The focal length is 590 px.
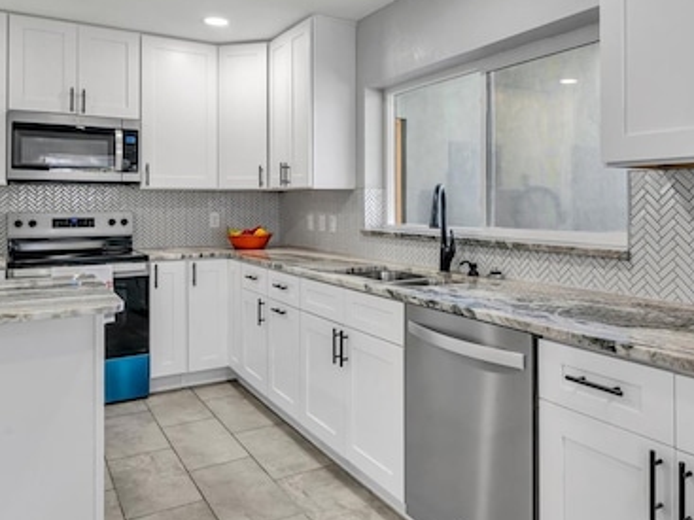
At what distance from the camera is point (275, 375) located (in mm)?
3437

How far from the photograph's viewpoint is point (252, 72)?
4238 millimetres

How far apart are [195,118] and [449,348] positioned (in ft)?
9.78

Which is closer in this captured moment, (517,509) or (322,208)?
(517,509)

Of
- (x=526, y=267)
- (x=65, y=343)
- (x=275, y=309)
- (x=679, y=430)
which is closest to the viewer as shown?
(x=679, y=430)

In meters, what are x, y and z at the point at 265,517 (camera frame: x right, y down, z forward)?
(-0.32, 1.02, 2.47)

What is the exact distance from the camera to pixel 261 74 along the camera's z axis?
4212 mm

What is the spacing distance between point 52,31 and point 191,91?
0.93 metres

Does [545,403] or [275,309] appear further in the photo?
[275,309]

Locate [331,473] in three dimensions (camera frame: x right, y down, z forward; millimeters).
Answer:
(-63, 977, 2826)

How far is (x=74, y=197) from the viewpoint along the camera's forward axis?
167 inches

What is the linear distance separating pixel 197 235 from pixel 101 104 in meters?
1.23

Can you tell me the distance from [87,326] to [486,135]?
2.00 m

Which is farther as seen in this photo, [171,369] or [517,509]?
[171,369]

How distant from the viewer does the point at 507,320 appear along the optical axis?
1750 mm

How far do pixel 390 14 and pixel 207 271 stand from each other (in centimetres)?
208

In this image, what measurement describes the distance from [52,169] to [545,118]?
3.01 meters

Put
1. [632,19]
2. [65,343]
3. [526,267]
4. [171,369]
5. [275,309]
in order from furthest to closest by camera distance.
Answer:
[171,369] → [275,309] → [526,267] → [65,343] → [632,19]

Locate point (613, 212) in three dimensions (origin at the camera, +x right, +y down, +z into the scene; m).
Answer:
(1.08, -0.19, 2.32)

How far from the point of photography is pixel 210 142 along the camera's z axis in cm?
430

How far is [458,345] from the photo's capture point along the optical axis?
76.5 inches

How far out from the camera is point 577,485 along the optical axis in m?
1.60

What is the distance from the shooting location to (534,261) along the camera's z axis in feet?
8.31
